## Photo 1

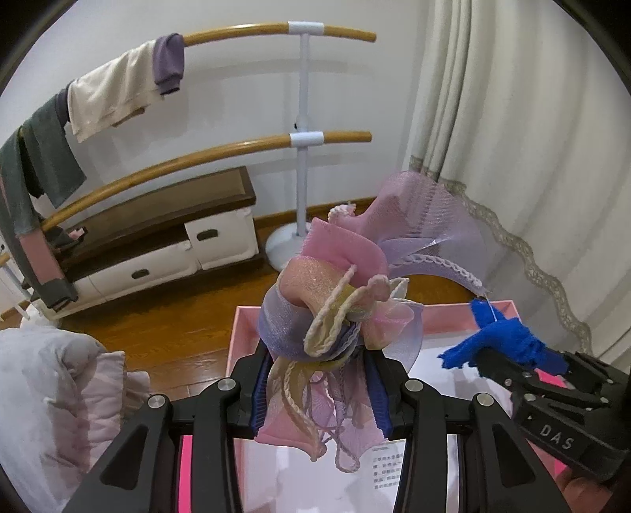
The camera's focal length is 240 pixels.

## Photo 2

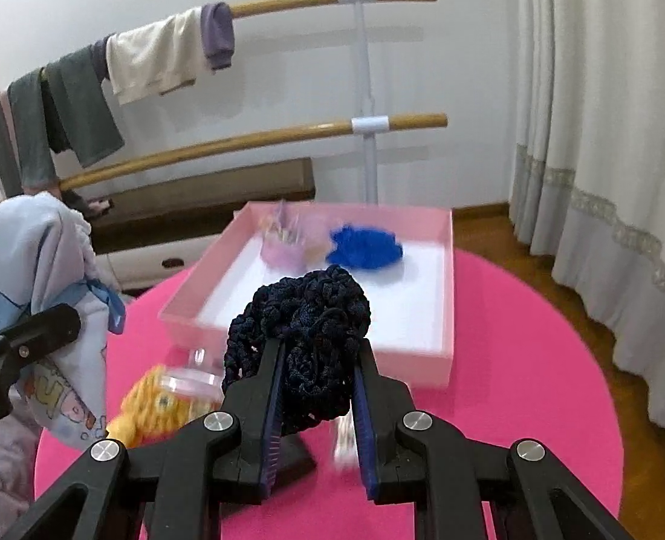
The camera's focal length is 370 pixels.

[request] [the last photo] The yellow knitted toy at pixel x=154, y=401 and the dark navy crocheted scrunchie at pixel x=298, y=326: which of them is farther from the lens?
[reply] The yellow knitted toy.
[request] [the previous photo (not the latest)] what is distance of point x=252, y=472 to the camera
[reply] About 6.6 inches.
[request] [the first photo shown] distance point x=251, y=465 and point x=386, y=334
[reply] About 7.8 inches.
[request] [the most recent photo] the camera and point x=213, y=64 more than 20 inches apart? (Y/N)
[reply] Y.
